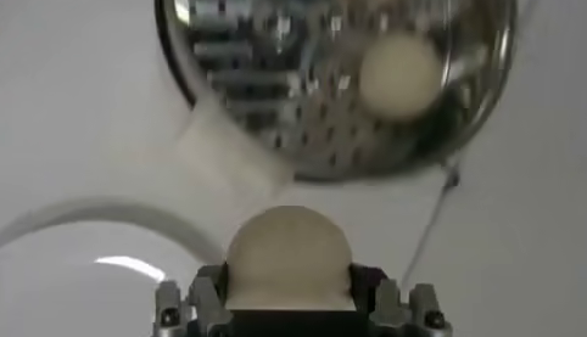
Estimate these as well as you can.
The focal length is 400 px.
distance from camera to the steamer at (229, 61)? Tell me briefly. The steamer at (229, 61) sits about 33.7 cm away.
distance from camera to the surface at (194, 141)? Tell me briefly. The surface at (194, 141) sits about 46.3 cm away.
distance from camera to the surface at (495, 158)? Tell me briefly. The surface at (495, 158) sits about 57.0 cm away.
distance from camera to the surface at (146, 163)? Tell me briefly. The surface at (146, 163) sits about 44.4 cm away.
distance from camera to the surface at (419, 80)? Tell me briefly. The surface at (419, 80) sits about 34.5 cm away.
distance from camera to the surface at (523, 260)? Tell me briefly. The surface at (523, 260) sits about 49.1 cm away.
